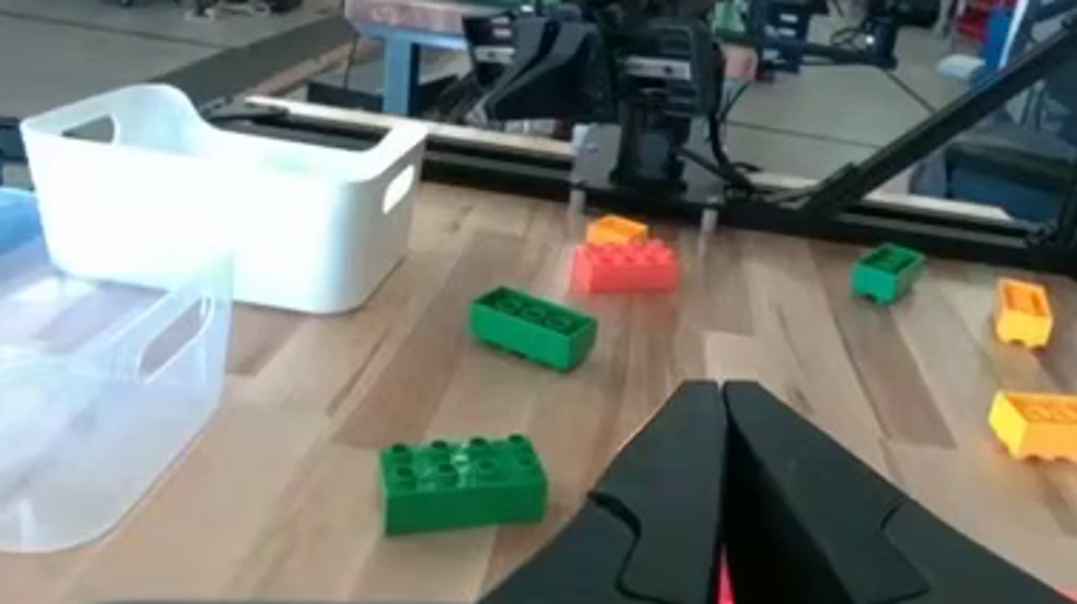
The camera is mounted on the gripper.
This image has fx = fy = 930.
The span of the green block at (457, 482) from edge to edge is 33 mm.
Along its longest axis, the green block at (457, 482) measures 63 mm.
